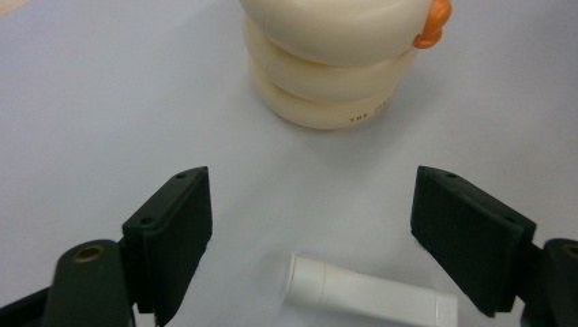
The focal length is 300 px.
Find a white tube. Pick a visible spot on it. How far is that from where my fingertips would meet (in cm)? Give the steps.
Where the fingertips would meet: pixel (315, 180), depth ≈ 11.2 cm
White tube: pixel (326, 286), depth ≈ 15.0 cm
Forward = object depth - fingertip depth = 15.0 - 11.2 = 3.8 cm
Right of the fingertips ≈ 0.9 cm
Down from the fingertips ≈ 5.6 cm
Straight-line distance = sqrt(forward^2 + right^2 + down^2) = sqrt(3.8^2 + 0.9^2 + 5.6^2) = 6.8 cm
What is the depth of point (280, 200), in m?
0.184
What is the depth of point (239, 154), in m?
0.194
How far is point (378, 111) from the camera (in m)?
0.189
